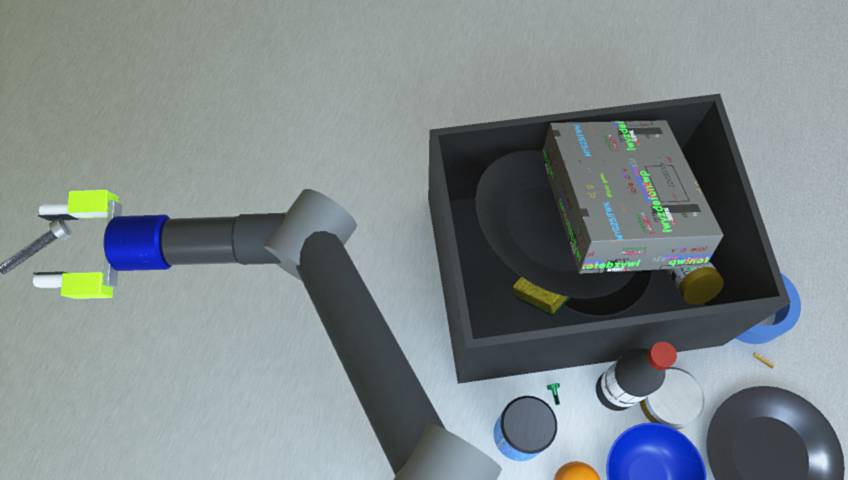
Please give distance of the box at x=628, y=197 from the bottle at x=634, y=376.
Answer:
22.4 centimeters
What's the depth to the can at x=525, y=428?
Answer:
96.0 centimeters
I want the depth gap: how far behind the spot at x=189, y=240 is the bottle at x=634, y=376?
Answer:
19.6 centimeters
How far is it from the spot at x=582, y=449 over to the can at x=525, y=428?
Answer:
14.6 centimeters
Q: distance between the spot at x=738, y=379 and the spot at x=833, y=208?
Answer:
33.6 centimeters
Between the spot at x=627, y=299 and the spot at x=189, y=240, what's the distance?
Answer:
65.5 centimeters
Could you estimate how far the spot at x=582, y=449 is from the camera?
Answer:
105.7 centimeters
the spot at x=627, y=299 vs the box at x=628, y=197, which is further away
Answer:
The spot at x=627, y=299
